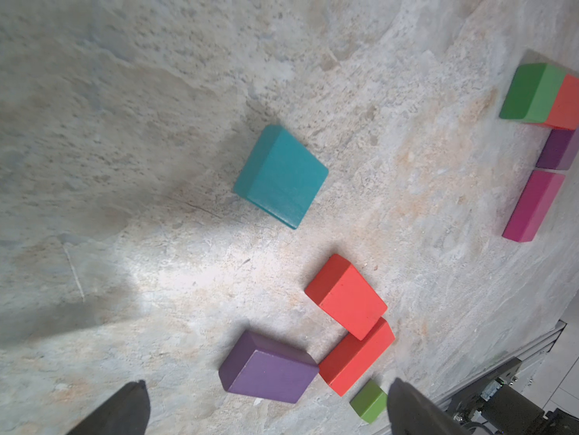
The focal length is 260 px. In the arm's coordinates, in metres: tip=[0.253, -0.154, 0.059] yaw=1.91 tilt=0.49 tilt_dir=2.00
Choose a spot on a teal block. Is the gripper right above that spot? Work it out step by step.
Teal block: at (283, 175)
Going straight down, the gripper lands at: (225, 311)
Offset right in the picture ≈ 0.023 m
Offset up in the picture ≈ 0.065 m
Picture right, in the arm's axes = (cos(yaw), sin(yaw)) = (cos(1.91), sin(1.91)) = (-0.333, 0.943)
Picture up, in the arm's axes = (-sin(yaw), cos(yaw)) = (-0.943, -0.333)
Move = offset right × picture right + offset up × picture up = 0.023 × (-0.333, 0.943) + 0.065 × (-0.943, -0.333) = (-0.069, 0.000) m
Goal = tip + move = (0.253, -0.154) + (-0.069, 0.000) = (0.184, -0.154) m
Length of the move = √((-0.069)² + 0.000²) = 0.069 m
Lined up (within 0.02 m)? 0.069 ≥ 0.02, so no
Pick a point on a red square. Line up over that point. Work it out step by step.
Red square: at (337, 290)
Going straight down, the gripper lands at: (225, 311)
Offset right in the picture ≈ 0.060 m
Offset up in the picture ≈ 0.002 m
Picture right, in the arm's axes = (cos(yaw), sin(yaw)) = (cos(1.91), sin(1.91)) = (-0.333, 0.943)
Picture up, in the arm's axes = (-sin(yaw), cos(yaw)) = (-0.943, -0.333)
Move = offset right × picture right + offset up × picture up = 0.060 × (-0.333, 0.943) + 0.002 × (-0.943, -0.333) = (-0.022, 0.056) m
Goal = tip + move = (0.253, -0.154) + (-0.022, 0.056) = (0.231, -0.098) m
Length of the move = √((-0.022)² + 0.056²) = 0.060 m
Lined up to begin with (within 0.02 m)? 0.060 ≥ 0.02, so no
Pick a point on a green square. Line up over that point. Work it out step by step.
Green square: at (539, 78)
Going straight down, the gripper lands at: (225, 311)
Offset right in the picture ≈ 0.201 m
Offset up in the picture ≈ 0.105 m
Picture right, in the arm's axes = (cos(yaw), sin(yaw)) = (cos(1.91), sin(1.91)) = (-0.333, 0.943)
Picture up, in the arm's axes = (-sin(yaw), cos(yaw)) = (-0.943, -0.333)
Move = offset right × picture right + offset up × picture up = 0.201 × (-0.333, 0.943) + 0.105 × (-0.943, -0.333) = (-0.166, 0.155) m
Goal = tip + move = (0.253, -0.154) + (-0.166, 0.155) = (0.087, 0.001) m
Length of the move = √((-0.166)² + 0.155²) = 0.227 m
Lined up to begin with (within 0.02 m)? 0.227 ≥ 0.02, so no
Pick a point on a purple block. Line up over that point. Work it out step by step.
Purple block: at (265, 369)
Going straight down, the gripper lands at: (225, 311)
Offset right in the picture ≈ 0.016 m
Offset up in the picture ≈ -0.033 m
Picture right, in the arm's axes = (cos(yaw), sin(yaw)) = (cos(1.91), sin(1.91)) = (-0.333, 0.943)
Picture up, in the arm's axes = (-sin(yaw), cos(yaw)) = (-0.943, -0.333)
Move = offset right × picture right + offset up × picture up = 0.016 × (-0.333, 0.943) + (-0.033) × (-0.943, -0.333) = (0.026, 0.026) m
Goal = tip + move = (0.253, -0.154) + (0.026, 0.026) = (0.279, -0.128) m
Length of the move = √(0.026² + 0.026²) = 0.037 m
Lined up to begin with (within 0.02 m)? 0.037 ≥ 0.02, so no
